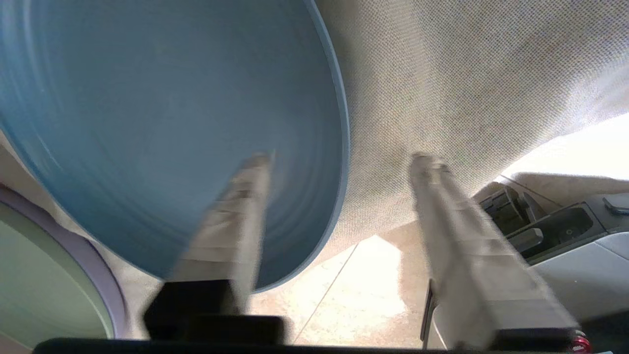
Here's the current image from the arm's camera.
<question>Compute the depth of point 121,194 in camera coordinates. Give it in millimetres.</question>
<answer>177</answer>
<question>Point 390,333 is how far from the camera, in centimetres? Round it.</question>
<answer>84</answer>
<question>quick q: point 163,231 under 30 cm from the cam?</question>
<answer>Yes.</answer>
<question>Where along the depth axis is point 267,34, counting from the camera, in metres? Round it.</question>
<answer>0.11</answer>
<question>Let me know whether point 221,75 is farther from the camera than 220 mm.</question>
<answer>No.</answer>
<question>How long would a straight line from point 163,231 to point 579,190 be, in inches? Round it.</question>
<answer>25</answer>
